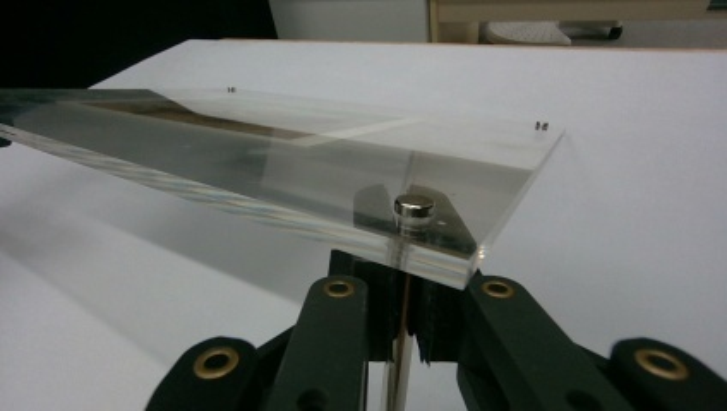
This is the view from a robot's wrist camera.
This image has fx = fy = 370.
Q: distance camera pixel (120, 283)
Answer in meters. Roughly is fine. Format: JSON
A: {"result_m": 0.22}
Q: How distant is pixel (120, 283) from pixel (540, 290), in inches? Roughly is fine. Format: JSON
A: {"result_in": 9}
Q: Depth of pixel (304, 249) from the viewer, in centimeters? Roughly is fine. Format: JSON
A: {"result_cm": 21}
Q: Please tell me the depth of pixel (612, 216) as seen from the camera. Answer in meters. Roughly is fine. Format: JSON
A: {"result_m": 0.20}
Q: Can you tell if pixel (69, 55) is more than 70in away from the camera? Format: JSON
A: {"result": false}
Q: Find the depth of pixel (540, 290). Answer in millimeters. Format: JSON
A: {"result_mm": 171}
